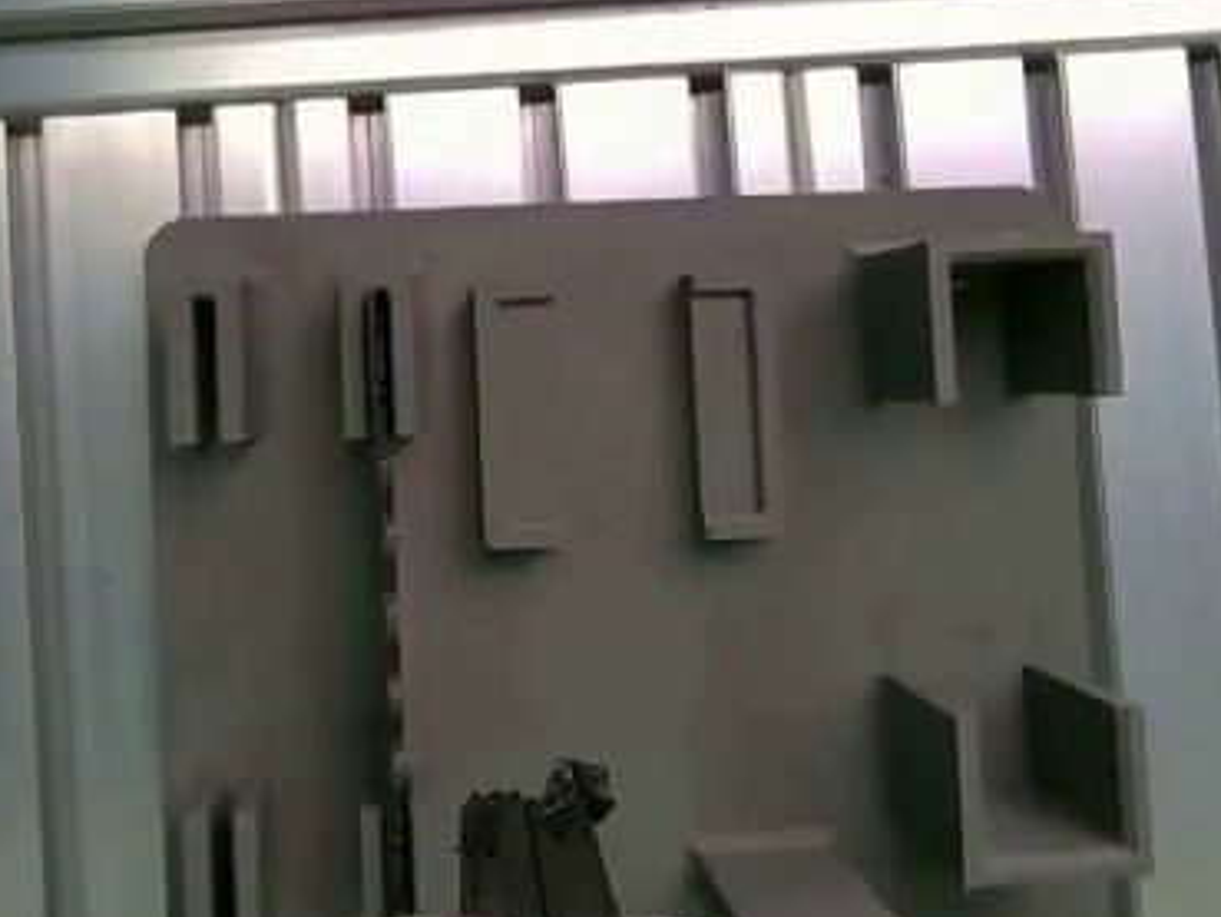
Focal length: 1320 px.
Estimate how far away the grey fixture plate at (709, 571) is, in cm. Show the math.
Physical span ≈ 20.9 cm
Edges: (163, 636), (1096, 600)
Apparent span = √((1096 − 163)² + (636 − 600)²) = 934 px
Distance = focal length × physical span / apparent span = 1320 × 20.9 / 934 = 29.5 cm
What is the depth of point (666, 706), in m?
0.290
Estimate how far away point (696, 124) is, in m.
0.306
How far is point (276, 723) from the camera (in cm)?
28.8
